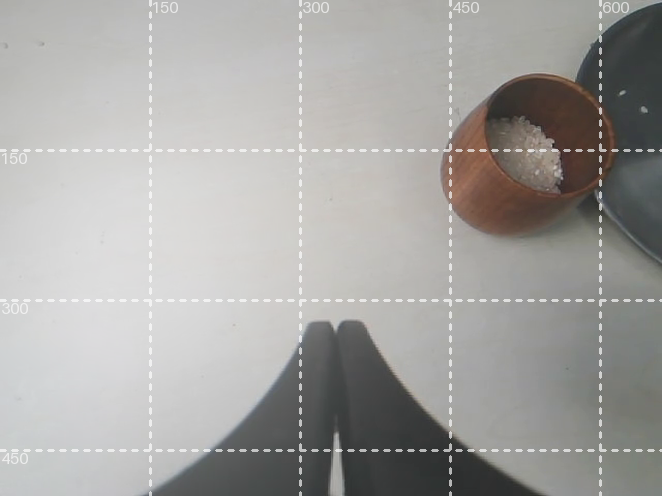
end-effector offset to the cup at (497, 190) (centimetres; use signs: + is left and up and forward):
[-8.0, +0.0, +13.8]
